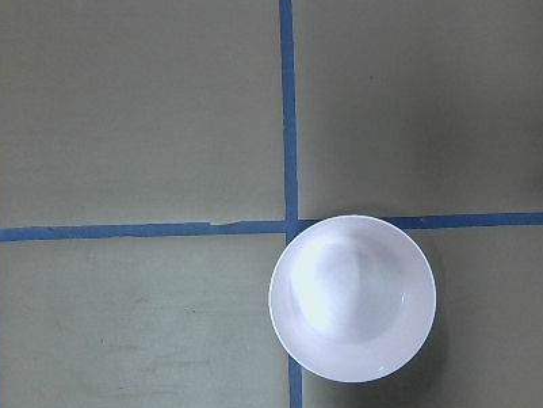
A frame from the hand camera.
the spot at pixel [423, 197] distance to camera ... 48 centimeters.
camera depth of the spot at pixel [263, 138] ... 49 centimeters.
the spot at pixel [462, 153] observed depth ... 48 centimeters.
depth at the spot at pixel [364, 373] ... 44 centimeters.
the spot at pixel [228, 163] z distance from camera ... 49 centimeters.
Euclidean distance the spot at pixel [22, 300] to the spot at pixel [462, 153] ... 36 centimeters.
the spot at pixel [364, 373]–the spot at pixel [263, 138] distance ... 19 centimeters.
